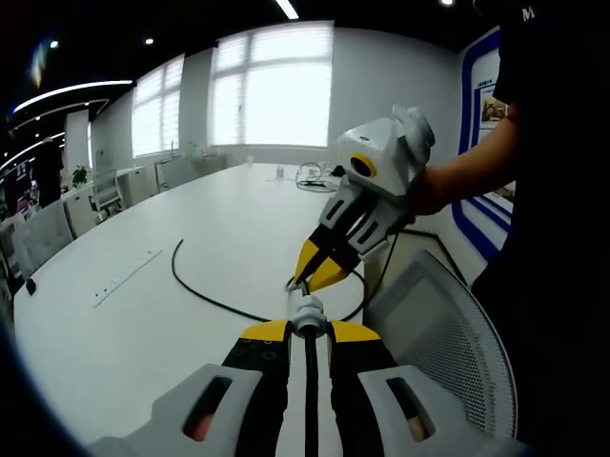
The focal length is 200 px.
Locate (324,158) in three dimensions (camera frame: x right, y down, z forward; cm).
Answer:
(19.1, -85.7, 225.7)

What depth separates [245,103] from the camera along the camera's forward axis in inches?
86.81

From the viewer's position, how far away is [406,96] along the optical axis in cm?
166.0

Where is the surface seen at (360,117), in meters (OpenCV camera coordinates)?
(0.583, -1.267, 1.933)

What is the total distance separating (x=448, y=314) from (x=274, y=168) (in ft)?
6.109

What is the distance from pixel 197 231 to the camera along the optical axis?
2.050 ft

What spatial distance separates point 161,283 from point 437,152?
8.337 ft

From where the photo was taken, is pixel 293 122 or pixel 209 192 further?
pixel 293 122

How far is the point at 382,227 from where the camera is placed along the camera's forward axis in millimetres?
190

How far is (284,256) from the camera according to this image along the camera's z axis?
53.6cm

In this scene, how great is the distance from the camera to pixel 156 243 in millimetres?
531

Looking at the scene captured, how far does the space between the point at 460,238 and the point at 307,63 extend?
8.797 feet

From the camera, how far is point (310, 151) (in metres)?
2.262

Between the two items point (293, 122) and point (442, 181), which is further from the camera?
point (293, 122)

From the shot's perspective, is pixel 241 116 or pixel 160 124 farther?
pixel 160 124

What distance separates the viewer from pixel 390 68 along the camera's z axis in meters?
1.558

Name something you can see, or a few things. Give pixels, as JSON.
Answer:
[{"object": "small white cable gland", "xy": [309, 315]}]

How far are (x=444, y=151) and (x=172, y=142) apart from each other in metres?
4.079
